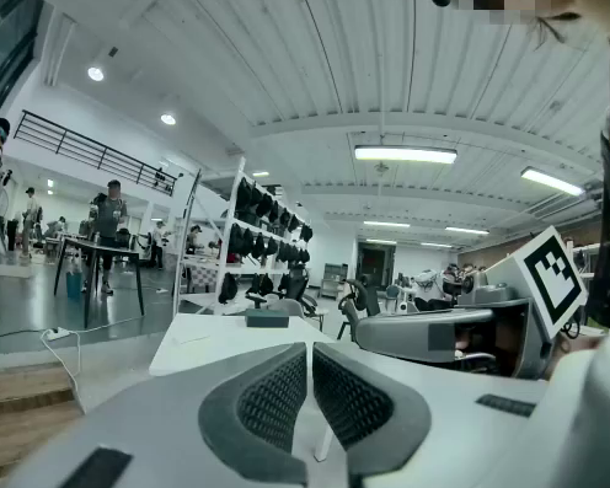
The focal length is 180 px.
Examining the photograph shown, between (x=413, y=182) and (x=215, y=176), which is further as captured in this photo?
(x=413, y=182)

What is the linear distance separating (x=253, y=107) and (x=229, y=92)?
0.343m

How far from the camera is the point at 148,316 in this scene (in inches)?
66.87

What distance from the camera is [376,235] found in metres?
4.933

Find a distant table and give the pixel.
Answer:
(112,250)

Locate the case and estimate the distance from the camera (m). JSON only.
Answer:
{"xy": [267, 318], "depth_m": 0.994}

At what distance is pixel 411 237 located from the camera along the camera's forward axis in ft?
15.548

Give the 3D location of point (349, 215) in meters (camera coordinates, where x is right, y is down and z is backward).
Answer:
(1.187, -0.755, -4.831)

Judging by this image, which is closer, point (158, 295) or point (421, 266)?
point (158, 295)

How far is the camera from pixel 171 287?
3200 millimetres

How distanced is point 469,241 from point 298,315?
559.2 cm

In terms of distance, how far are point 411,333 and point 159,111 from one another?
7.287 metres

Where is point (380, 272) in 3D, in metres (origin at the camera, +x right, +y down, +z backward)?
(2.301, 0.855, -5.381)

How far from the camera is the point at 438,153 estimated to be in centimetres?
169.3

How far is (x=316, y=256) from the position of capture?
5.302 meters

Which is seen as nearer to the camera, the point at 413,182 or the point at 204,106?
the point at 204,106

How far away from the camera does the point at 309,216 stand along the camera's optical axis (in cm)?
490.3

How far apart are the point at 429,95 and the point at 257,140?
7.177 ft

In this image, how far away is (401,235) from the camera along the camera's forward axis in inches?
188.59
